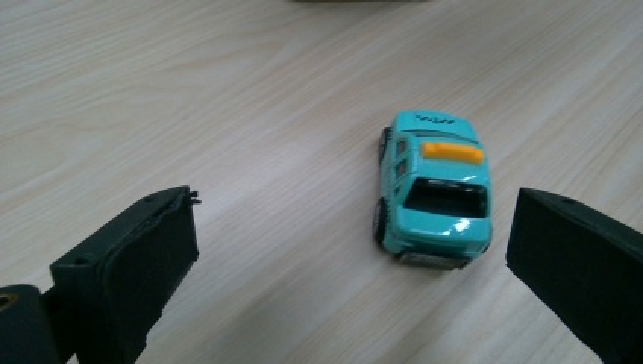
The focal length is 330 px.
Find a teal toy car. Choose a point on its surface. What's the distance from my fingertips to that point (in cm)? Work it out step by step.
Where the fingertips would meet: pixel (349, 204), depth ≈ 11.4 cm
Teal toy car: pixel (431, 216), depth ≈ 11.6 cm
Ahead = object depth − fingertip depth = 11.6 − 11.4 = 0.2 cm
Right of the fingertips ≈ 2.9 cm
Down from the fingertips ≈ 0.4 cm
Distance = √(ahead² + right² + down²) = √(0.2² + 2.9² + 0.4²) = 2.9 cm
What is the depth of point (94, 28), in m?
0.195
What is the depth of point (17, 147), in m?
0.151
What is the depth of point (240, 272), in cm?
12.6
